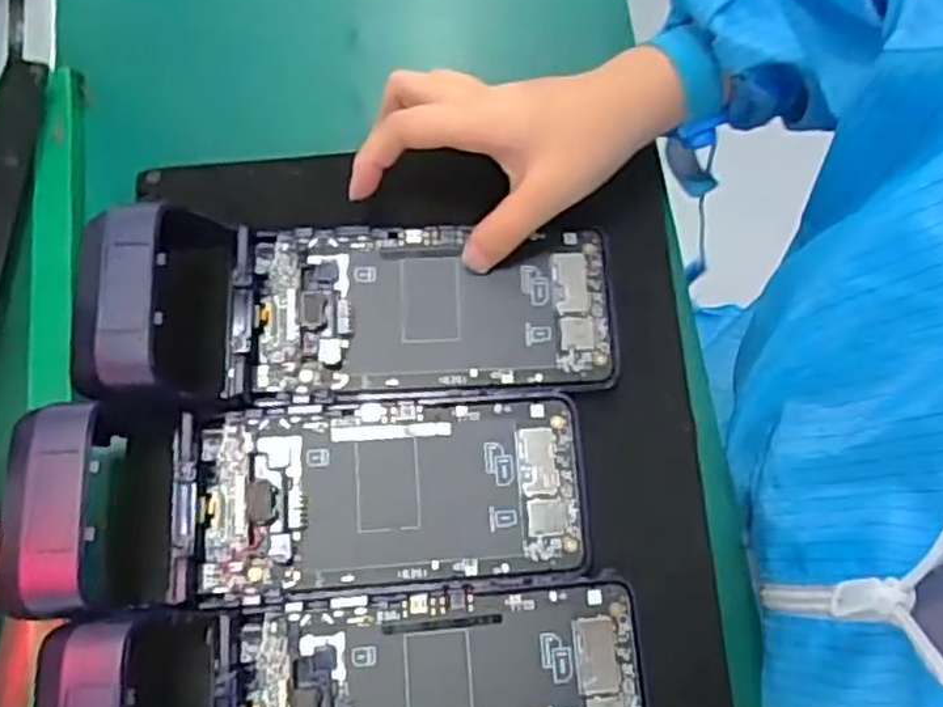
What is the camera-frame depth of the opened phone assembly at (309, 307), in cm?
36.1
